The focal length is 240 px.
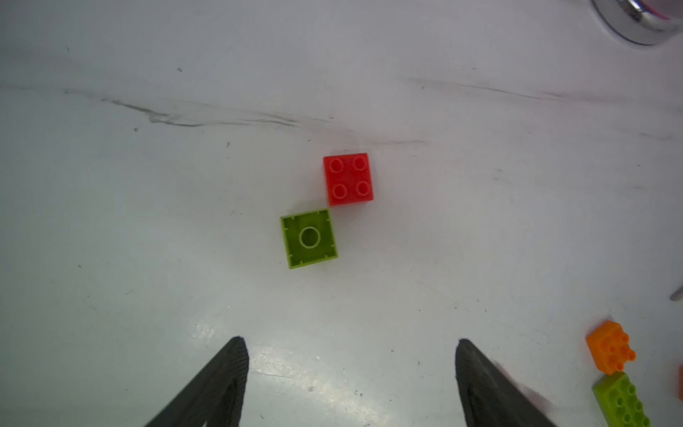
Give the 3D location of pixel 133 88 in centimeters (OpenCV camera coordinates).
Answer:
(-14.2, -7.6, 15.5)

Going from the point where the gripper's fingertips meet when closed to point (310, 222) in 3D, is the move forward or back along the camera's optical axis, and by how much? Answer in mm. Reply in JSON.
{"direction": "forward", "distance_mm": 63}

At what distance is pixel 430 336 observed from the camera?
0.618ft

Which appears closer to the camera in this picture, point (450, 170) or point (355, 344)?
point (355, 344)

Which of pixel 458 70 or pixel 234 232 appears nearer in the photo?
pixel 234 232

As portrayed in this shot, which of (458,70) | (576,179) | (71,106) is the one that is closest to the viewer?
(71,106)

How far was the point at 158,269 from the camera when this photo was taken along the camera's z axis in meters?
0.154

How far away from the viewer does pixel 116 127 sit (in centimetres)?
15.2

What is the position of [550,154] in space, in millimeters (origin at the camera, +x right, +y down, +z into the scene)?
(179, -51, 218)

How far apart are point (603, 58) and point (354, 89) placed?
0.844 feet

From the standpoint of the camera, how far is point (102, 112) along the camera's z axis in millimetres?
151

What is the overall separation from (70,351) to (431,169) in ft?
0.862

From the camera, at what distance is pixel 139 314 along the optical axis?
151 mm

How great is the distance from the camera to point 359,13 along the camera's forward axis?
187mm

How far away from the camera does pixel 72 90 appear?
148 mm

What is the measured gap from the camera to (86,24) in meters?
0.151

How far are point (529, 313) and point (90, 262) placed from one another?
0.324 m

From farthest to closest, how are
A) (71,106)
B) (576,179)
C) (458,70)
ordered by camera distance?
(576,179), (458,70), (71,106)

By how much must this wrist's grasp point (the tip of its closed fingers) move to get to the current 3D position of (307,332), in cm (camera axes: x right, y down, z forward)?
(-3.2, 2.8, 7.5)

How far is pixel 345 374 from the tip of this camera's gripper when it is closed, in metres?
0.099

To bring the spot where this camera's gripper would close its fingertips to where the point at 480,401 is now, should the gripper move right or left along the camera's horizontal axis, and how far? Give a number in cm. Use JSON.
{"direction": "right", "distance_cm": 4.0}

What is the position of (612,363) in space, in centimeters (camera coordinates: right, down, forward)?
(22.7, 12.2, 20.9)

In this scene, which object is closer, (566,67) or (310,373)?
(310,373)

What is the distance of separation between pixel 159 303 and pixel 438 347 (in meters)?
0.200

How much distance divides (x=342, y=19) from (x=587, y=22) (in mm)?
245

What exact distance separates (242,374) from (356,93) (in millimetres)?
177

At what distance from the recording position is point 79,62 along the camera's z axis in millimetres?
149
